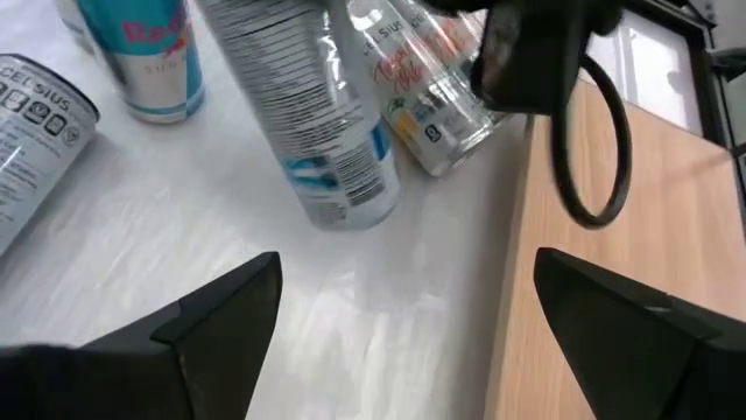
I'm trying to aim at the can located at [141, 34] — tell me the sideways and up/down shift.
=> Pointing the fingers straight at the can located at [141, 34] calls for a shift of 12.3 cm left and 7.1 cm up.
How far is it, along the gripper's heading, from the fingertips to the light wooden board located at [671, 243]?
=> To be level with the light wooden board, the gripper must still advance 15.5 cm.
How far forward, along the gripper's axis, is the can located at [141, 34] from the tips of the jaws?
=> Measured along the approach axis, the fingertips are short of the can located at [141, 34] by 10.6 cm.
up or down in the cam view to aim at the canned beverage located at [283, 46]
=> In this camera frame, the fingers aim at the canned beverage located at [283, 46] once they move up.
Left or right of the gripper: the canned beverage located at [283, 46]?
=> With the gripper as reference, the canned beverage located at [283, 46] sits to the left.
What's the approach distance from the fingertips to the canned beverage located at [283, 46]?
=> The approach-axis offset between the TCP and the canned beverage located at [283, 46] is 6.0 cm.
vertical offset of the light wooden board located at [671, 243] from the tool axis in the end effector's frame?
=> For the arm to point straight at the light wooden board located at [671, 243], its up/down shift in the tool frame is 6.5 cm down.
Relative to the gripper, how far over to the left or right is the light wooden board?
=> Relative to the jaws, the side-to-side position of the light wooden board is 21.0 cm right.
